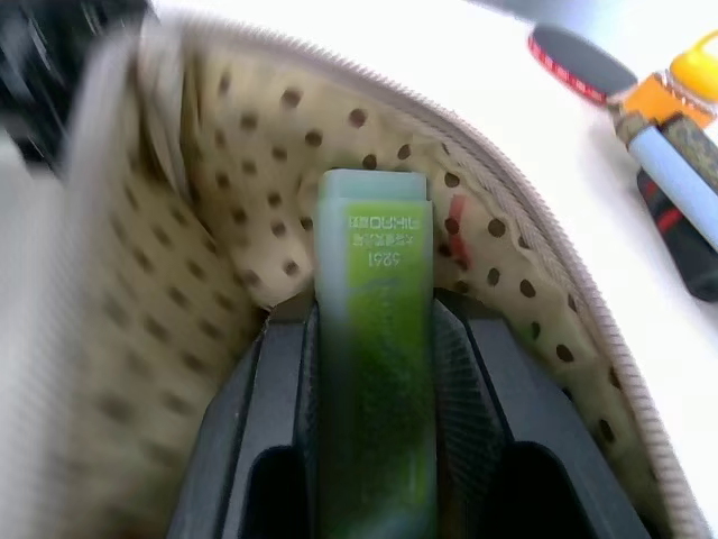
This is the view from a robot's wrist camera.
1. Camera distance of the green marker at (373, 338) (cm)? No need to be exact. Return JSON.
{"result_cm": 9}
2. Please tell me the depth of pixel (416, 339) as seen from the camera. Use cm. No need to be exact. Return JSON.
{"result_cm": 9}
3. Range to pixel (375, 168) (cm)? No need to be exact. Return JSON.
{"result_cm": 10}
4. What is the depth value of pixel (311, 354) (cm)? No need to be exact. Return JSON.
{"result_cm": 7}
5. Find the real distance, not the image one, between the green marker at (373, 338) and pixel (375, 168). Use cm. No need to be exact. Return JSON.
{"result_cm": 4}
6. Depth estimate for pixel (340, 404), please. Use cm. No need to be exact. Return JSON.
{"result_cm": 9}
